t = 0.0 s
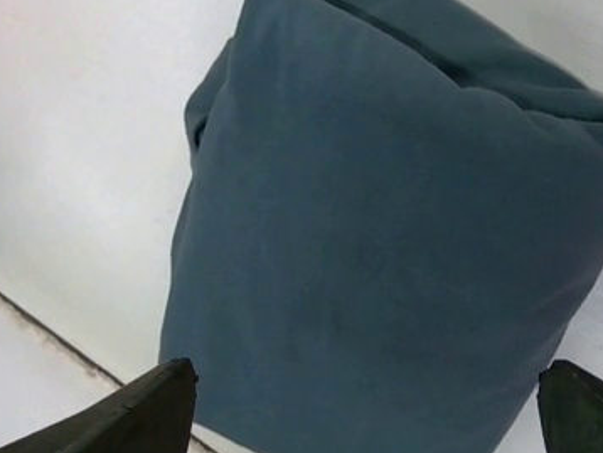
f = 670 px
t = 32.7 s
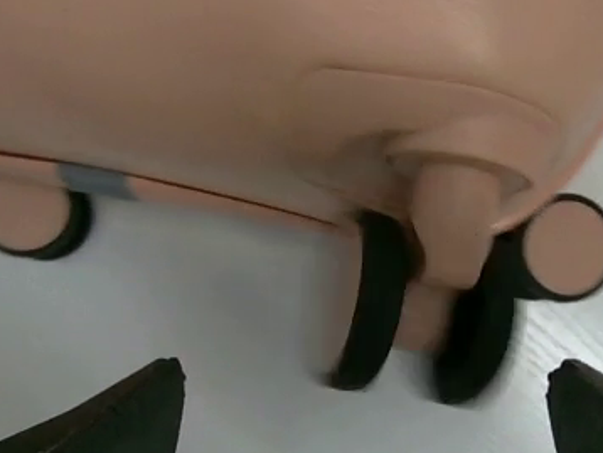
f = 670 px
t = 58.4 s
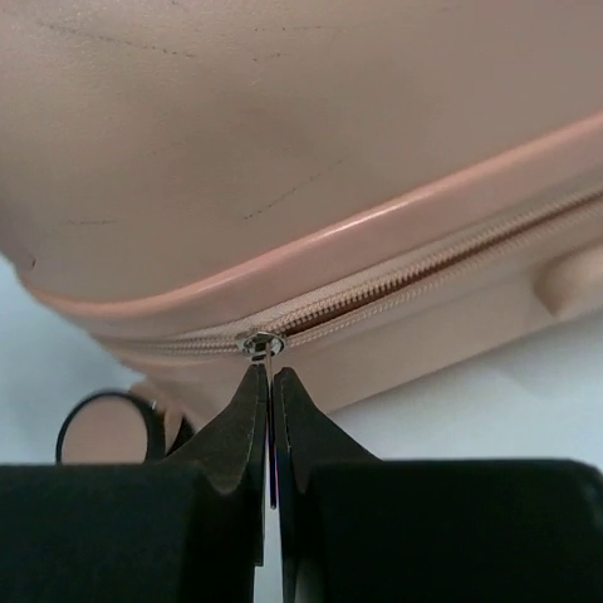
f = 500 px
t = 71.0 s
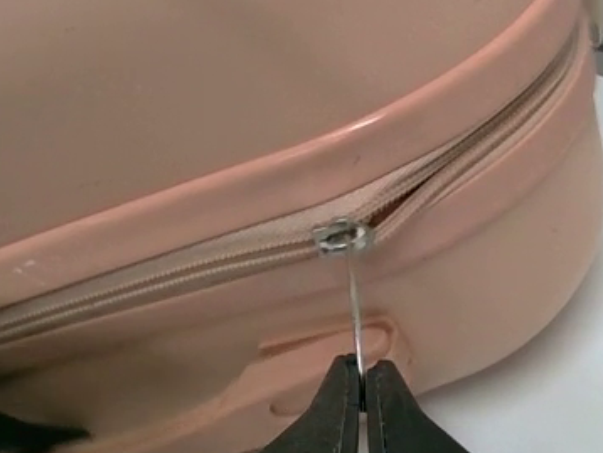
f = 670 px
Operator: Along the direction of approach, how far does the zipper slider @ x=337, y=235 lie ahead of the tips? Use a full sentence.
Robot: In the gripper's forward direction, the gap from the tips to the zipper slider @ x=337, y=235 measures 3.4 cm.
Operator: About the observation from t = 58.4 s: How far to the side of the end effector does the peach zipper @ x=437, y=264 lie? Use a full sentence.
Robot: The lateral move that lines the hand up with the peach zipper @ x=437, y=264 is 5.1 cm to the right.
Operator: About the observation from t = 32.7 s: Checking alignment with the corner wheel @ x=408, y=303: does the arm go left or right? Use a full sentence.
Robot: To center on the corner wheel @ x=408, y=303, the arm must translate right.
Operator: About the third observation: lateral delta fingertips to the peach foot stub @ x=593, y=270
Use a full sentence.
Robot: The lateral move that lines the hand up with the peach foot stub @ x=593, y=270 is 11.1 cm to the right.
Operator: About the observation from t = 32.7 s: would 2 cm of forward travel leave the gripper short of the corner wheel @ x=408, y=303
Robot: yep
